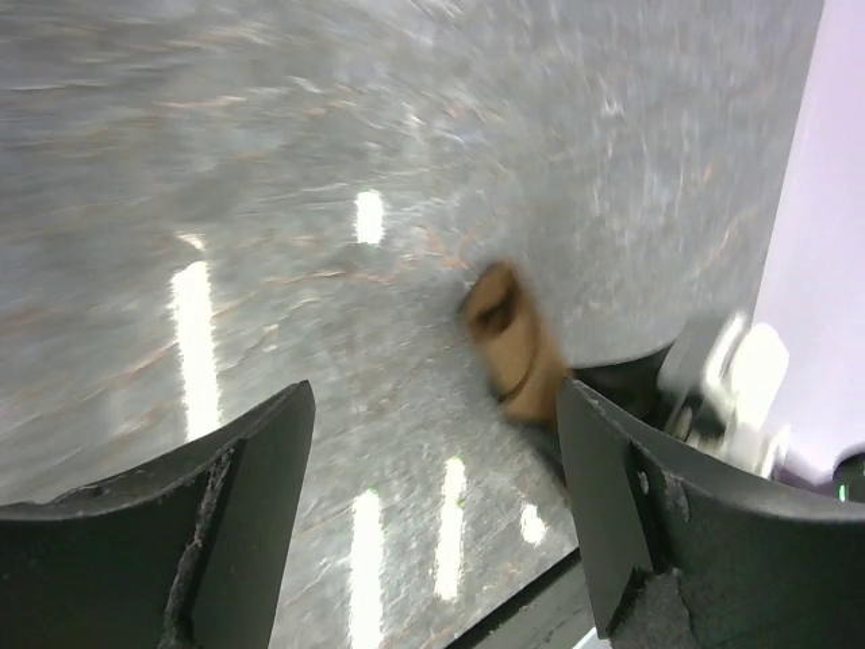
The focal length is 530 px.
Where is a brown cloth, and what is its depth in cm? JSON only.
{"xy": [518, 348], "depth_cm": 32.1}
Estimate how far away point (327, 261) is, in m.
0.25
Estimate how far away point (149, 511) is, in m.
0.07
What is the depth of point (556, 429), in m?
0.34
